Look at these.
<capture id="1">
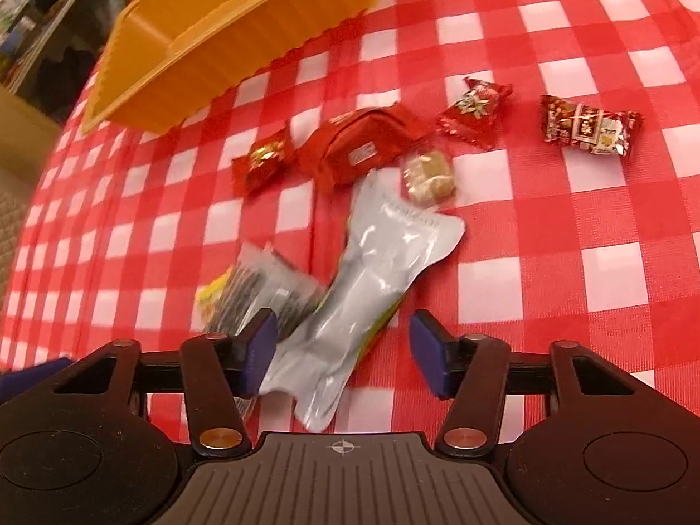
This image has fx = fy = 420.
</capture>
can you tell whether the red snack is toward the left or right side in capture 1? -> Right.
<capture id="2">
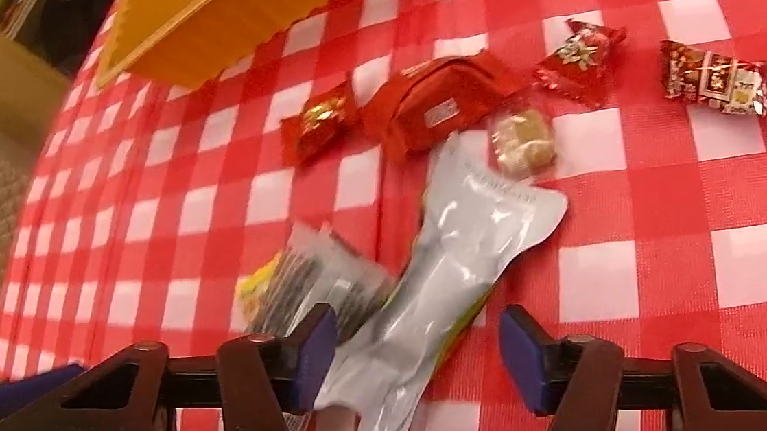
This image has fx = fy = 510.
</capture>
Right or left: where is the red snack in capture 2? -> Right.
